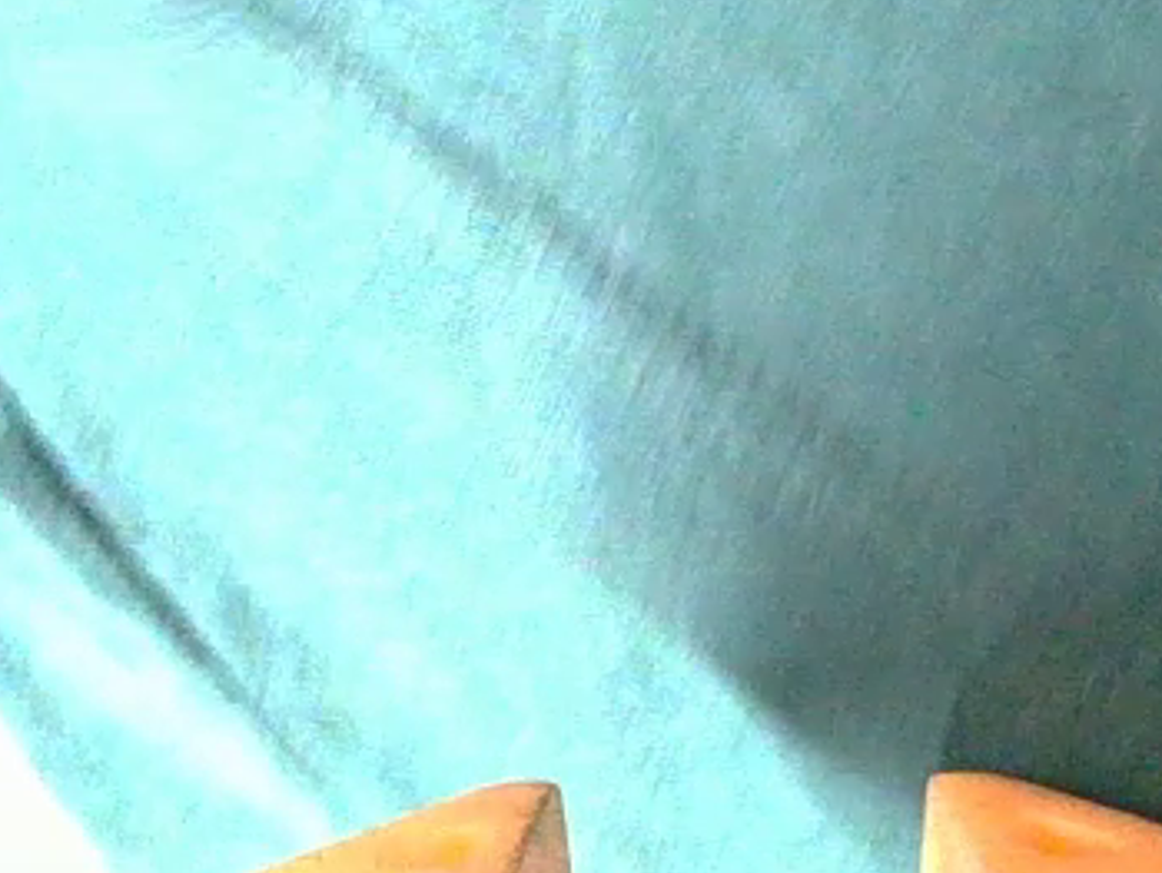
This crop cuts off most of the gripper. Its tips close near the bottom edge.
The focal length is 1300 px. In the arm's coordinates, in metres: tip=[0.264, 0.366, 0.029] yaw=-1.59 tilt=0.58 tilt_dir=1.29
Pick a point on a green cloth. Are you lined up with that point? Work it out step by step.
Green cloth: pixel (732, 194)
Where the gripper would land: (834, 743)
Gap right in the image ~ -0.009 m
Gap up in the image ~ 0.044 m
Image right, in the arm's axes = (cos(yaw), sin(yaw)) = (cos(-1.59), sin(-1.59)) = (-0.019, -1.000)
Image up, in the arm's axes = (-sin(yaw), cos(yaw)) = (1.000, -0.019)
Move = gap right * image right + gap up * image up = -0.009 * (-0.019, -1.000) + 0.044 * (1.000, -0.019) = (0.044, 0.008) m
Target = tip + move = (0.264, 0.366) + (0.044, 0.008) = (0.308, 0.374) m
Length of the move = sqrt(0.044**2 + 0.008**2) = 0.045 m
Lined up (within 0.02 m)? 0.045 >= 0.02, so no
